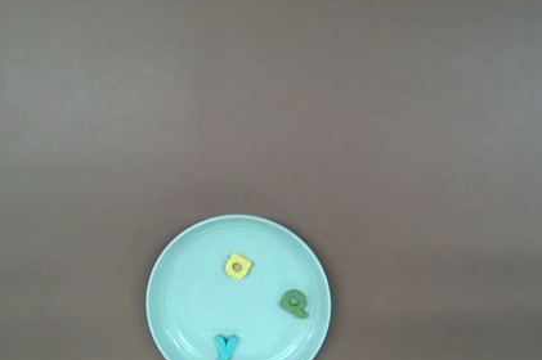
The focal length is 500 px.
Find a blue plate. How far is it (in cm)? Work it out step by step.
Position in the image: (236, 328)
Opposite edges: (147, 304), (330, 304)
Size in pixels = 330 − 147 = 183 px
Physical size ≈ 19.7 cm
Depth = focal length × physical size ÷ size in pixels = 500 × 19.7 ÷ 183 = 53.8 cm
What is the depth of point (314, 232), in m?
0.55
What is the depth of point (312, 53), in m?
0.52
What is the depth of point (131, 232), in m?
0.56
